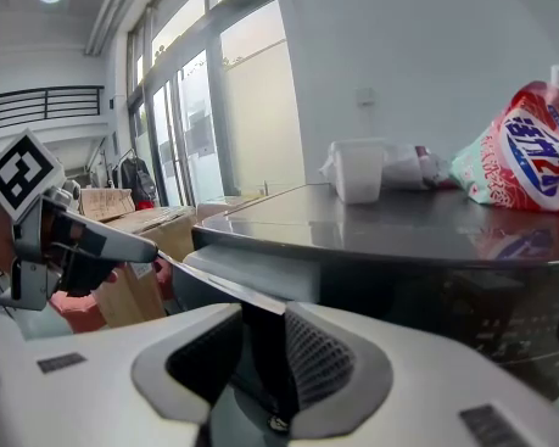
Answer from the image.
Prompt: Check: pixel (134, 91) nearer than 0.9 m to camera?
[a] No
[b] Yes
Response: a

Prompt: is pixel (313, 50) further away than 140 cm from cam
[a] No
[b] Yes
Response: a

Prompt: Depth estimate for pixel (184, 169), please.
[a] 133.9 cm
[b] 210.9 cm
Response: b

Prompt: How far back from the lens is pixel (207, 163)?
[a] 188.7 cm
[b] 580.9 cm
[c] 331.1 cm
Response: a

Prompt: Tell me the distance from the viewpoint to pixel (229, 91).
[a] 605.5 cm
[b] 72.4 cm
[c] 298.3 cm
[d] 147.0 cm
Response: d

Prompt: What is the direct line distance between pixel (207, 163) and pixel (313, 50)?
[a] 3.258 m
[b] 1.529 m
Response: b

